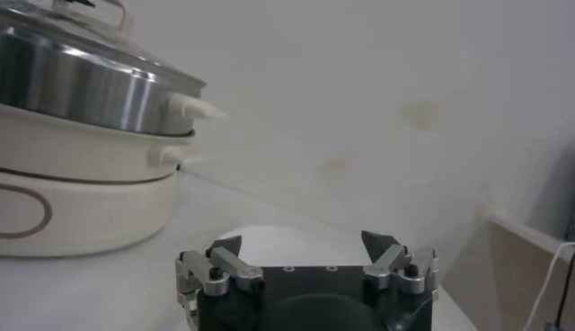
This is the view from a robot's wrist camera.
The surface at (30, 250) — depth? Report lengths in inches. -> around 11.1in
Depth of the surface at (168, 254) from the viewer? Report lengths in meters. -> around 0.388m
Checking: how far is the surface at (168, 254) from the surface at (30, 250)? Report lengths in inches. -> around 5.6in
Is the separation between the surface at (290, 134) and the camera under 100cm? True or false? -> true
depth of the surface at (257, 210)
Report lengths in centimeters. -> around 65.5cm
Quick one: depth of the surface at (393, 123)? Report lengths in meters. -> around 0.698m
